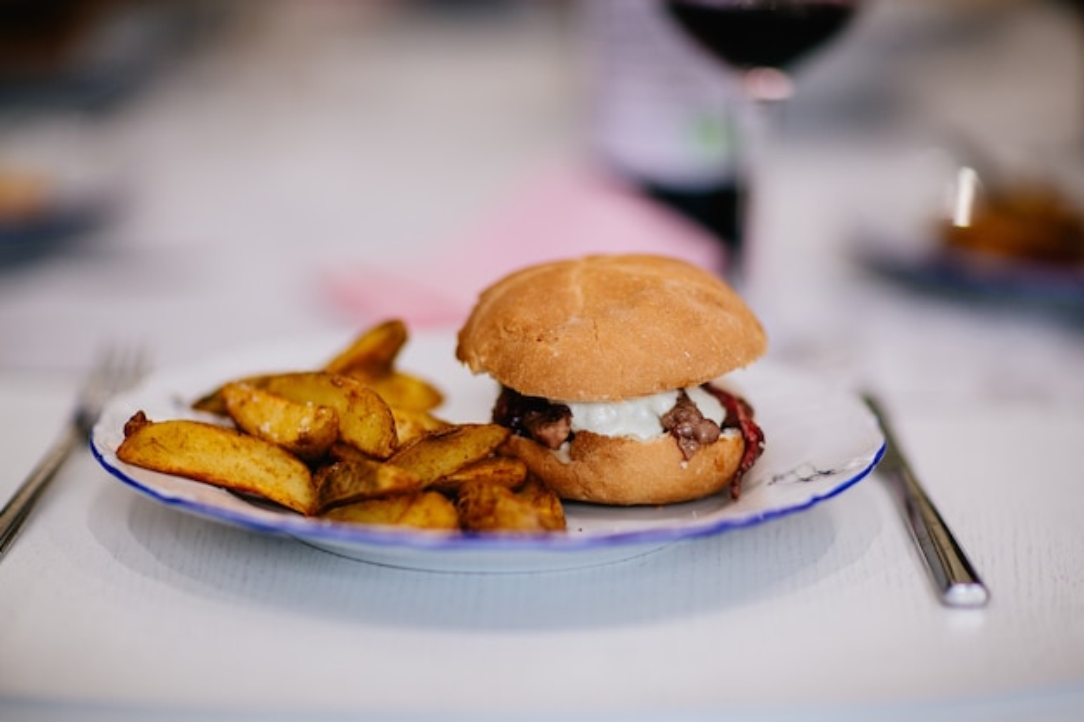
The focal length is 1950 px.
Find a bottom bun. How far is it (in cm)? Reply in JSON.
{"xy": [631, 468], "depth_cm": 62.7}
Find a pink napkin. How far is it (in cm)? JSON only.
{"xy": [520, 244], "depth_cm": 100.3}
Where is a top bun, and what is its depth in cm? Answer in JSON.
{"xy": [608, 328], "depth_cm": 62.1}
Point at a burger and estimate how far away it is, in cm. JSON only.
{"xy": [619, 376], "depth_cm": 61.4}
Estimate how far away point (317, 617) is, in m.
0.57
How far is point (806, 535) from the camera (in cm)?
63.4
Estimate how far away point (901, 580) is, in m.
0.60
